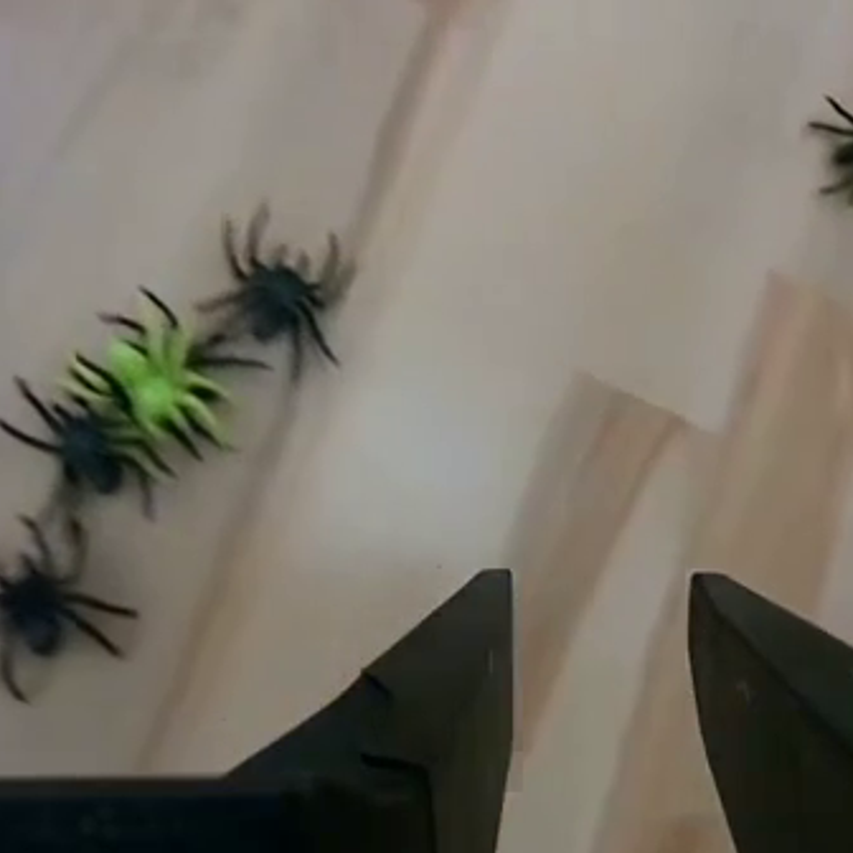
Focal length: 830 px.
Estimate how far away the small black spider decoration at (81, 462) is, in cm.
16.1
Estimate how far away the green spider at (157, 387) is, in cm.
16.0
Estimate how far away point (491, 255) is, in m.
0.19
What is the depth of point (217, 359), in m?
0.17
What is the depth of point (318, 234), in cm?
17.6
